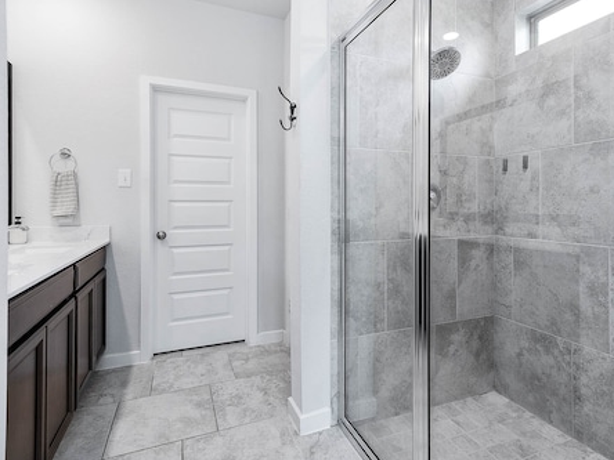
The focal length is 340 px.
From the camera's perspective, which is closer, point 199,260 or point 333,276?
point 333,276

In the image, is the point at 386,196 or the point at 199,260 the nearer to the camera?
the point at 386,196

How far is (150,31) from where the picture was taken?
8.16 ft

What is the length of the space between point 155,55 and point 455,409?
2.86 m

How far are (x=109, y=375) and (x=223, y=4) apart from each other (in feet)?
9.28

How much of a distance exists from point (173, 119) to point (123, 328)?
5.21ft

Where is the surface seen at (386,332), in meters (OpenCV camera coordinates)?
(0.36, 0.45, 1.56)

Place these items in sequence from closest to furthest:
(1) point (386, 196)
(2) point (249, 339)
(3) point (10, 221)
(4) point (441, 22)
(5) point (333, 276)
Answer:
1. (4) point (441, 22)
2. (1) point (386, 196)
3. (5) point (333, 276)
4. (3) point (10, 221)
5. (2) point (249, 339)

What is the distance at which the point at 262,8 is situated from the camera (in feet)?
8.71

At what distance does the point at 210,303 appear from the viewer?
2882 millimetres

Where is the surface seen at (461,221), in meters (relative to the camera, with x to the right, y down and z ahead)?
(0.60, -0.04, 1.31)

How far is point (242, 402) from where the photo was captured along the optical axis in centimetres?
209

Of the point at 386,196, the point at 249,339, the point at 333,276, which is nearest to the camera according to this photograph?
the point at 386,196

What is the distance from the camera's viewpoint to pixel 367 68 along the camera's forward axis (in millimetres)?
1586

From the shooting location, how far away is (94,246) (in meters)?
2.19

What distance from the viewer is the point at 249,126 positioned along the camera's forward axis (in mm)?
2800

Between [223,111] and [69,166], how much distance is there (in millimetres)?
1141

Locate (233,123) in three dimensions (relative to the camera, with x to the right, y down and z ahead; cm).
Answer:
(-60, -89, 280)

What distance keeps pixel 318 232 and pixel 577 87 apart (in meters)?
1.28

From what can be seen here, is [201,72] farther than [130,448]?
Yes

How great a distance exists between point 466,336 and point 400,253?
42 centimetres

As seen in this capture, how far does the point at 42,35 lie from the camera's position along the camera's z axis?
7.50 ft

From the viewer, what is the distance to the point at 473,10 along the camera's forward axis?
1300mm
